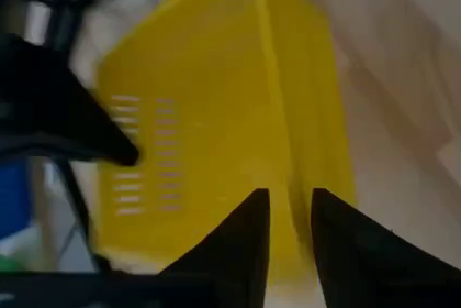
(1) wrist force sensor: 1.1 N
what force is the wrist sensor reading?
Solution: the wrist force sensor reads 1.1 N.
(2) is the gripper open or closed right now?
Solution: slightly open
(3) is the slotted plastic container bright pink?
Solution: no, it's yellow.
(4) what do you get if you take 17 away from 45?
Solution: 45 minus 17 is 28.
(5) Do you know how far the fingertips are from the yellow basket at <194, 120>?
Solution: About 13.9 centimeters
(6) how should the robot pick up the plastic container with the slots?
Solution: grip it by one of its thin walls or its rim, gently enough not to bend the plastic.
